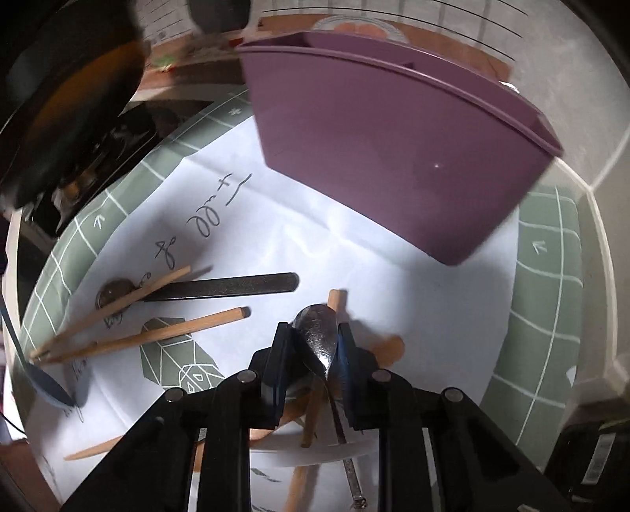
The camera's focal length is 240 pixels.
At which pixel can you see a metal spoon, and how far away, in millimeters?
318,335, 114mm
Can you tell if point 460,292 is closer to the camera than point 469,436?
no
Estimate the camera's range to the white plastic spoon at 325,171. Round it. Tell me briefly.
I don't see any white plastic spoon in this image.
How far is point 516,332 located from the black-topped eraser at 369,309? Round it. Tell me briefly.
I can't tell, because I don't see any black-topped eraser.
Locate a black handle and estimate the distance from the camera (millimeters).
225,286, 143mm
